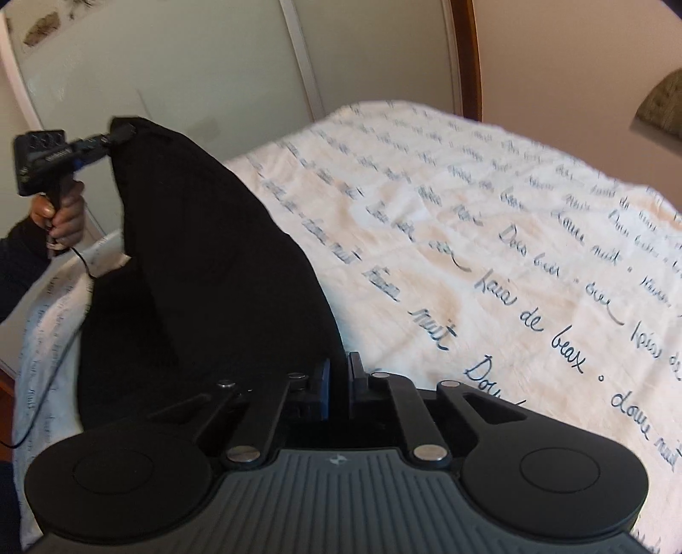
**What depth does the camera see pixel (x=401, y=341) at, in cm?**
23.7

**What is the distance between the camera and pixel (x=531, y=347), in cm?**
20.4

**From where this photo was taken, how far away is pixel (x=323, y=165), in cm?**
44.9

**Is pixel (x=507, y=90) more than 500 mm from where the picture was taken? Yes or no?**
yes

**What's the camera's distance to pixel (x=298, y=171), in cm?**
45.2

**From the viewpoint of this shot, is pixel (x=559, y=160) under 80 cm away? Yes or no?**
yes

